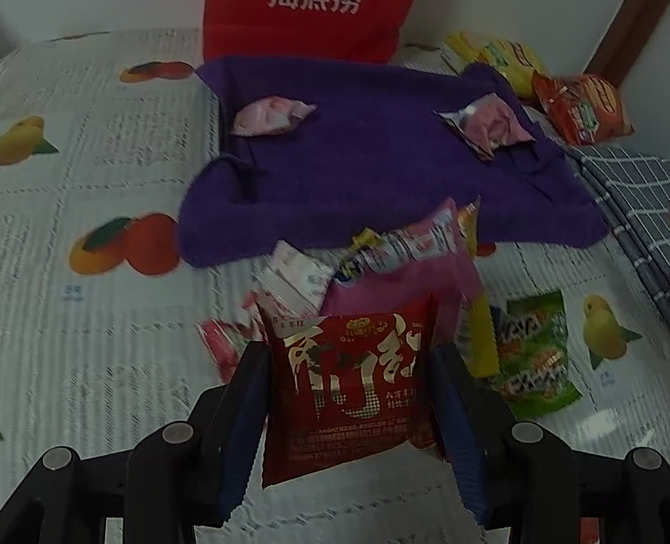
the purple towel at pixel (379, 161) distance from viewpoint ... 35.4cm
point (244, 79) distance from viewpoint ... 36.0cm
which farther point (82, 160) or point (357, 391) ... point (82, 160)
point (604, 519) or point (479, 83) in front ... point (604, 519)
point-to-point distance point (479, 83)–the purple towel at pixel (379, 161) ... 19.3cm
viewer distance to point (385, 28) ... 40.6cm
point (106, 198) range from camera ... 27.6cm
